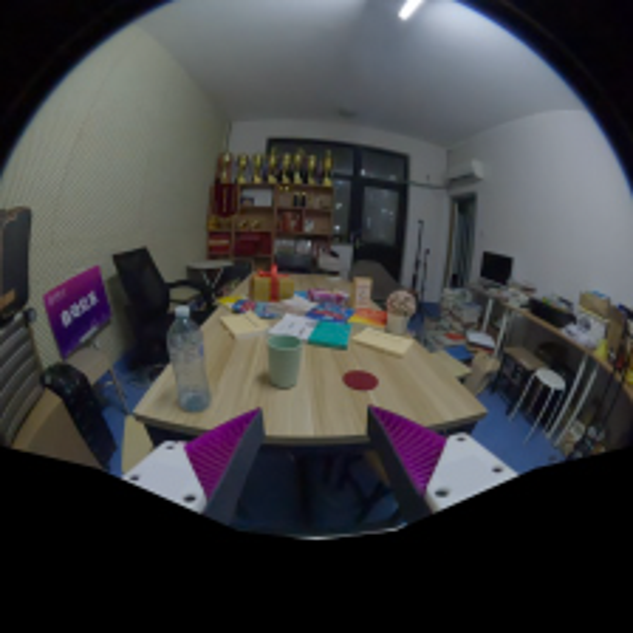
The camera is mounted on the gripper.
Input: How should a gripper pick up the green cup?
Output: Grip it gently around its sides and keep it upright in case there is something inside.
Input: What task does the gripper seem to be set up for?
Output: Tabletop manipulation, perhaps moving the cup
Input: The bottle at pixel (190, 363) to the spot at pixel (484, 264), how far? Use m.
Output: They're about 3.36 meters apart.
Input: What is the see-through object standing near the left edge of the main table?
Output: A plastic bottle
